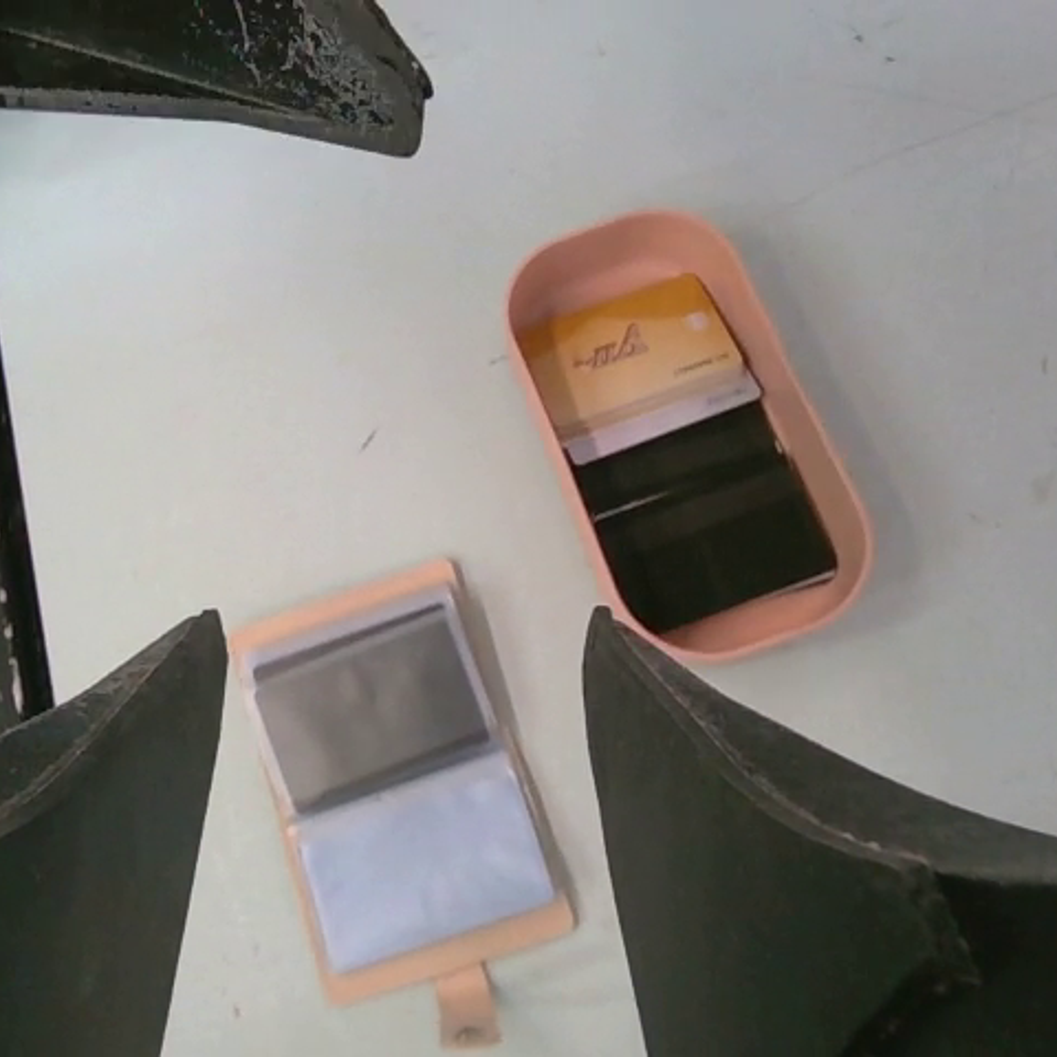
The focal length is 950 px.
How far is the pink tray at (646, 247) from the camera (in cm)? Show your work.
Actual size: about 19.1 cm
Edge pixels: (596, 228), (774, 643)
Size in pixels = sqrt((774 - 596)^2 + (643 - 228)^2) = 452 px
Depth = focal length * actual size / size in pixels = 950 * 19.1 / 452 = 40.1 cm
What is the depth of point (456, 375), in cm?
44.2
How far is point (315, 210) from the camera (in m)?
0.477
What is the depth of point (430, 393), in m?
0.442
